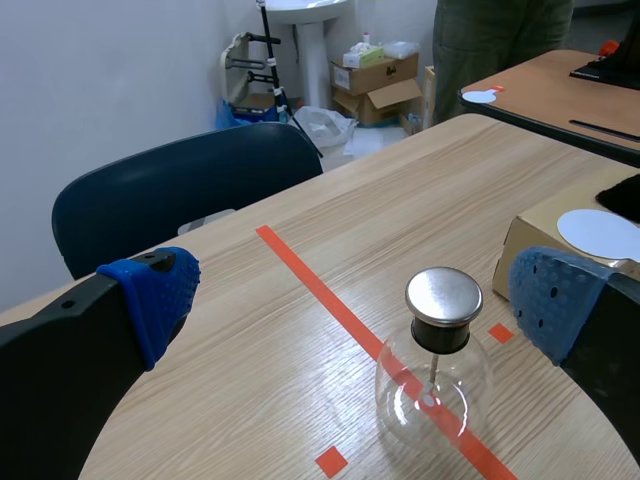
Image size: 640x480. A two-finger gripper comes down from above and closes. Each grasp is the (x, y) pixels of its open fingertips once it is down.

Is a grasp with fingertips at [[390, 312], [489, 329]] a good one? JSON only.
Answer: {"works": true}

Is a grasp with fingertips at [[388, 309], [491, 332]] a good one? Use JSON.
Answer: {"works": true}

